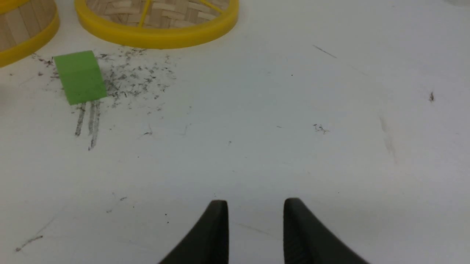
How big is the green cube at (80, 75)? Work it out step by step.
Actual size ≈ 4.0 cm
Edge pixels: (73, 52), (88, 101)
Apparent size = √((88 − 73)² + (101 − 52)²) = 51 px
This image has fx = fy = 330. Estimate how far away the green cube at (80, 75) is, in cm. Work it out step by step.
Distance = focal length × actual size / apparent size = 330 × 4.0 / 51 = 25.9 cm
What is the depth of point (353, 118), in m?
0.293
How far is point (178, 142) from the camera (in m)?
0.258
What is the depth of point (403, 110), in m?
0.305
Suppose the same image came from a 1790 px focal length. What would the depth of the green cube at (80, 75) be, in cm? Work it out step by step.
Distance = focal length × actual size / apparent size = 1790 × 4.0 / 51 = 140.4 cm
